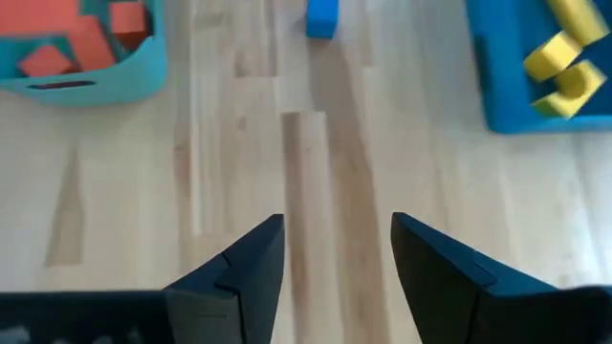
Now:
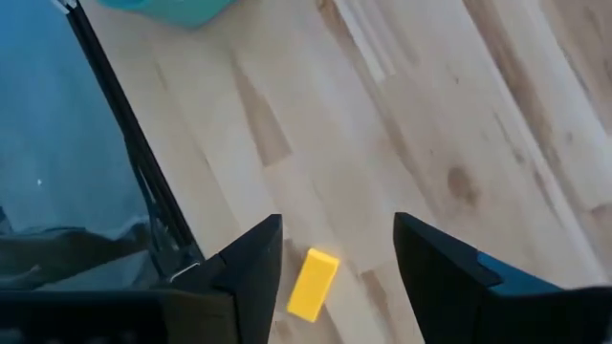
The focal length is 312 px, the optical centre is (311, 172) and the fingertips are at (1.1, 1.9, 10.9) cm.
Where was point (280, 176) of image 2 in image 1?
[59, 278]
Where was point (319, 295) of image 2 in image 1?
out of view
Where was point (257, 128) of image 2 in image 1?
[61, 226]
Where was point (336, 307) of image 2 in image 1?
out of view
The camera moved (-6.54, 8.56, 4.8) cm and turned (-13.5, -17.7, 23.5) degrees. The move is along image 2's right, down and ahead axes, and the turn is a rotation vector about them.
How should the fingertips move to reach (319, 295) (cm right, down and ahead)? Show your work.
Same point in image 1: out of view, so can't triangulate
Depth by eye ≈ 27.9 cm
Right of the camera = (x − centre x) × depth ÷ focal length = (319 − 311) × 27.9 ÷ 312 = 0.7 cm
Down from the camera = (y − centre y) × depth ÷ focal length = (295 − 172) × 27.9 ÷ 312 = 11.0 cm
From the fingertips = (right, down, depth) − fingertips = (0.7, 11.0, 27.9) − (1.1, 1.9, 10.9) = (-0.4, 9.1, 17.0) cm
Is that point where the fingertips would close? no
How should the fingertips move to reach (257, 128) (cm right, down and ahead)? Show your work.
Same point in image 1: (61, 226)
Lens distortion: small
Without the rotation = (61, 226) rotated by (13.5, 17.7, -23.5) degrees = (215, 211)
Disparity in y = 211 − 128 = 83 px
Pixels from centre = 211 − 172 = 39 px
Depth = (focal length × move down − pixels from centre × move ahead) ÷ disparity = (312 × 8.56 − 39 × 4.8) ÷ 83 = (2670.72 − 187.2) ÷ 83 = 2483.52 ÷ 83 = 29.9 cm
Right of the camera = (x − centre x) × depth ÷ focal length = (257 − 311) × 29.9 ÷ 312 = -5.2 cm
Down from the camera = (y − centre y) × depth ÷ focal length = (128 − 172) × 29.9 ÷ 312 = -4.2 cm
From the fingertips = (right, down, depth) − fingertips = (-5.2, -4.2, 29.9) − (1.1, 1.9, 10.9) = (-6.3, -6.1, 19.0) cm
Is that point where the fingertips would close? no
